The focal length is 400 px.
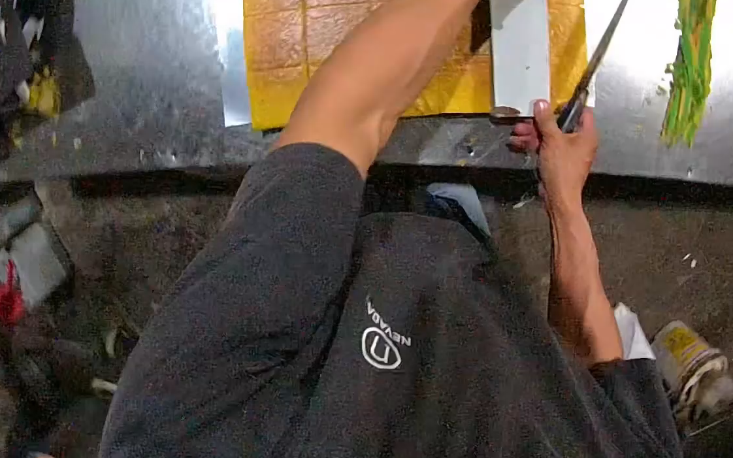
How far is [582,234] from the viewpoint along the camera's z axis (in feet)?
1.284

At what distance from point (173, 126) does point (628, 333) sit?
1787mm

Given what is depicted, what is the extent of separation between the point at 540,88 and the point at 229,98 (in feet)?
1.244

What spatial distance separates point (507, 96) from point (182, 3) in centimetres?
42.6

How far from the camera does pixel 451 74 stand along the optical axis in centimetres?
43.8

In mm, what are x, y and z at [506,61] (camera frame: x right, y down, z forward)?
(156, -191, 409)

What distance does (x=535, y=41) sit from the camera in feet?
1.312

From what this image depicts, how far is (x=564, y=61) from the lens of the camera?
16.32 inches

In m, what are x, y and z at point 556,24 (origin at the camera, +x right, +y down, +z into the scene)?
(0.225, -0.249, 0.400)

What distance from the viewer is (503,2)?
383mm

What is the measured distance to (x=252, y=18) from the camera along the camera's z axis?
0.409 m

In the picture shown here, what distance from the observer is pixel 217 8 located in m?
0.423

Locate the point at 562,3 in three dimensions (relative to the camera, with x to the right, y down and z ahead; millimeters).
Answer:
(233, -277, 390)

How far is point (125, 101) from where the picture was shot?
462 millimetres

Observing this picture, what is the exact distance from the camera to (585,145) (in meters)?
0.402
